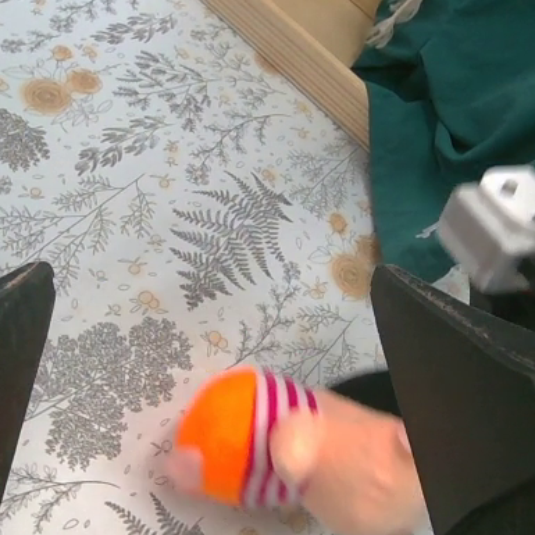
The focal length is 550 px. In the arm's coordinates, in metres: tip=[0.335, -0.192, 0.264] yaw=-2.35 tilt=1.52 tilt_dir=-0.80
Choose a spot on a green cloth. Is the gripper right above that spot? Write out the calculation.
Green cloth: at (534, 25)
Where the gripper would land: (67, 461)
Offset right in the picture ≈ 0.302 m
Offset up in the picture ≈ 0.326 m
Picture right, in the arm's axes = (cos(yaw), sin(yaw)) = (cos(-2.35), sin(-2.35)) = (-0.703, -0.711)
Picture up, in the arm's axes = (-sin(yaw), cos(yaw)) = (0.711, -0.703)
Move = offset right × picture right + offset up × picture up = 0.302 × (-0.703, -0.711) + 0.326 × (0.711, -0.703) = (0.019, -0.444) m
Target = tip + move = (0.335, -0.192) + (0.019, -0.444) = (0.354, -0.636) m
Length of the move = √(0.019² + (-0.444)²) = 0.444 m
Lined up (within 0.02 m)? 0.444 ≥ 0.02, so no
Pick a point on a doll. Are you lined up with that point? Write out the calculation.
Doll: at (268, 441)
Where the gripper would land: (67, 461)
Offset right in the picture ≈ 0.091 m
Offset up in the picture ≈ -0.001 m
Picture right, in the arm's axes = (cos(yaw), sin(yaw)) = (cos(-2.35), sin(-2.35)) = (-0.703, -0.711)
Picture up, in the arm's axes = (-sin(yaw), cos(yaw)) = (0.711, -0.703)
Move = offset right × picture right + offset up × picture up = 0.091 × (-0.703, -0.711) + (-0.001) × (0.711, -0.703) = (-0.065, -0.064) m
Target = tip + move = (0.335, -0.192) + (-0.065, -0.064) = (0.270, -0.256) m
Length of the move = √((-0.065)² + (-0.064)²) = 0.091 m
Lined up (within 0.02 m)? 0.091 ≥ 0.02, so no
